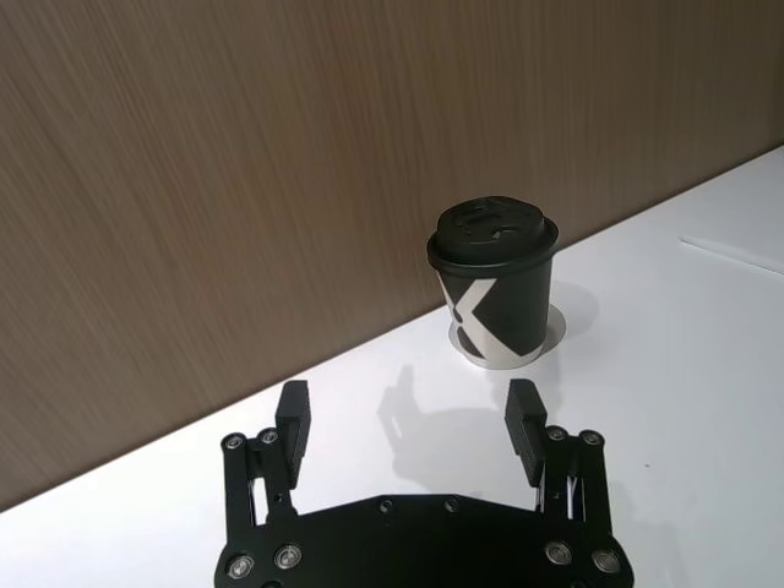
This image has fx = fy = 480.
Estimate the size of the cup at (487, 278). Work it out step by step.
True span ≈ 12.3 cm
Endpoints: (477, 364), (497, 196)
Span in pixels = √((497 - 477)² + (364 - 196)²) = 169 px
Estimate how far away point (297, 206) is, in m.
0.353
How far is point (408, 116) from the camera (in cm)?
36.7
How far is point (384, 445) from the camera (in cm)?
31.5
